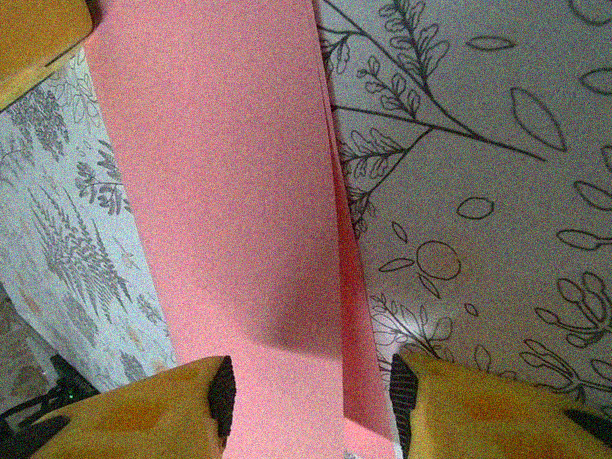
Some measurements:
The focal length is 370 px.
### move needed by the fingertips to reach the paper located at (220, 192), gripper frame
left 2.7 centimeters, up 3.4 centimeters, forward 3.6 centimeters

